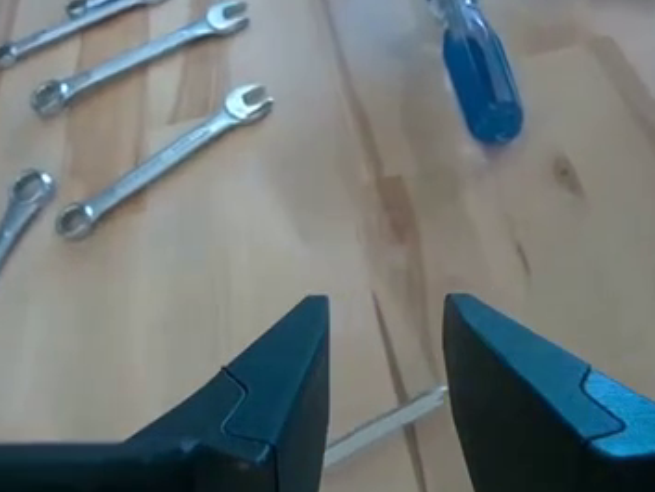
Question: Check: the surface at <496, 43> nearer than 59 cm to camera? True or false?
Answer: true

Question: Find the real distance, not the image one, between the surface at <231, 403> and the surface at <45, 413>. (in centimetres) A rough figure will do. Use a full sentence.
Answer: The straight-line distance between the surface at <231, 403> and the surface at <45, 413> is 19 cm.

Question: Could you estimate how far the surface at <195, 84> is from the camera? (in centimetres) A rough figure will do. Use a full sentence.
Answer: Along the camera's viewing axis, the surface at <195, 84> is 30 cm out.

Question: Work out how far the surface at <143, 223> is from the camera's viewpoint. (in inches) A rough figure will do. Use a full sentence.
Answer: The surface at <143, 223> appears at a camera distance of 10 in.

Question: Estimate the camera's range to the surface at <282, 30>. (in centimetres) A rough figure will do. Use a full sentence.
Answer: The distance from the camera to the surface at <282, 30> is 31 cm.

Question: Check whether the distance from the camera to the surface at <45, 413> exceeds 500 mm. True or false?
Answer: false

